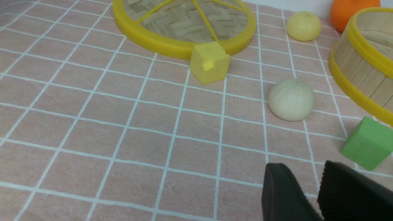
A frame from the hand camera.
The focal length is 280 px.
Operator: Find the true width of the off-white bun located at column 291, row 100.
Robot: Roughly 52 millimeters.
